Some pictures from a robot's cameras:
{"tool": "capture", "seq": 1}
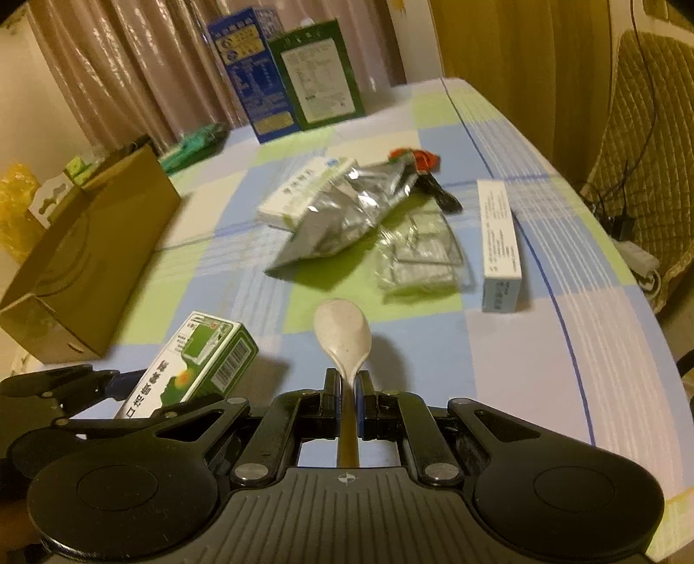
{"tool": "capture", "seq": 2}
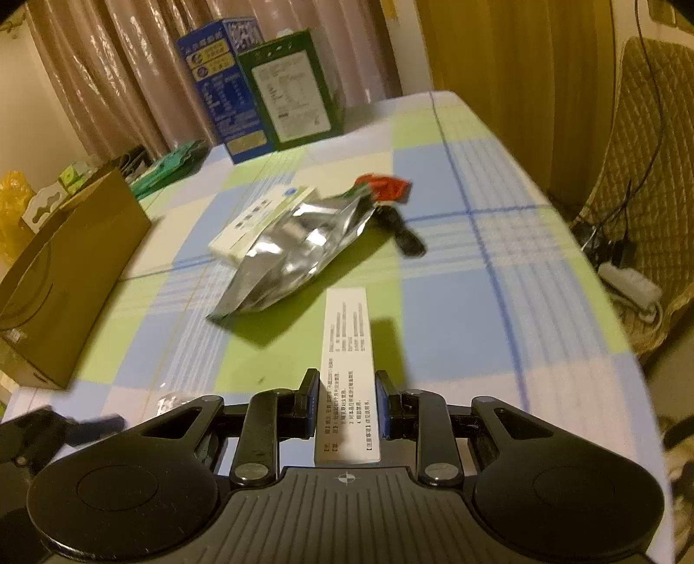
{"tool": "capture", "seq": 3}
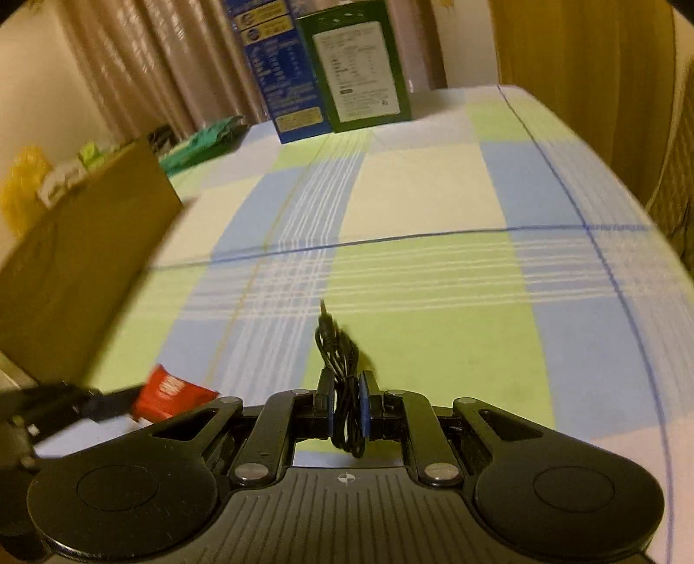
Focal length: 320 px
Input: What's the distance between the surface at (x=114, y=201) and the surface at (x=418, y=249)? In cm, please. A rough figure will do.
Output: I'd say 35 centimeters.
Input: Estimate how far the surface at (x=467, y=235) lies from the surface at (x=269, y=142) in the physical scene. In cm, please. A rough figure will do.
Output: About 42 centimeters apart.
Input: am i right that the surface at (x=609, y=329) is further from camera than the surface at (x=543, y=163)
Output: No
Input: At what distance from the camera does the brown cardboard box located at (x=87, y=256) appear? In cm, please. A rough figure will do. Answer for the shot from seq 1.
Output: Estimated at 31 centimeters.
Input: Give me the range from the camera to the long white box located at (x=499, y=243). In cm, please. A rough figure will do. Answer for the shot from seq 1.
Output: Estimated at 21 centimeters.
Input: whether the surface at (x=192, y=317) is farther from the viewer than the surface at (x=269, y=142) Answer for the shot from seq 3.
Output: No
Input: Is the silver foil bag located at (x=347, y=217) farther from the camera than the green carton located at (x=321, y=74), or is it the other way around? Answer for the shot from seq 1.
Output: The green carton is the farther one.
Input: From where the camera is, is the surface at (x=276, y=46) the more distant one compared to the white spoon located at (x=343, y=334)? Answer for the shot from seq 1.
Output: Yes
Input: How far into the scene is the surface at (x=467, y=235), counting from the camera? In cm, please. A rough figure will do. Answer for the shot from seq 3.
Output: 25 centimeters.
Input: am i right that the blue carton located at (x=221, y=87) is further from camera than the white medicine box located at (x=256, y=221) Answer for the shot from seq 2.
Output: Yes
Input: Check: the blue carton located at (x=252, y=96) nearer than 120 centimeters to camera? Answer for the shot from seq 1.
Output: Yes
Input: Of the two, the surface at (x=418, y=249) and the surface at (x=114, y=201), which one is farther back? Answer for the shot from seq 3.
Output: The surface at (x=114, y=201) is deeper.
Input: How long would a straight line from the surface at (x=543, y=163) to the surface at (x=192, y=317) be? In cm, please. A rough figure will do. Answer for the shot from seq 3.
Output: It's about 39 centimeters.
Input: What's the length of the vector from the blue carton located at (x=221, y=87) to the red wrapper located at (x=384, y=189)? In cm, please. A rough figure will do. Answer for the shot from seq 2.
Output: Approximately 37 centimeters.
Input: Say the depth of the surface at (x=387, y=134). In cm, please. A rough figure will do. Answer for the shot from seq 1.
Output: It's roughly 46 centimeters from the lens.
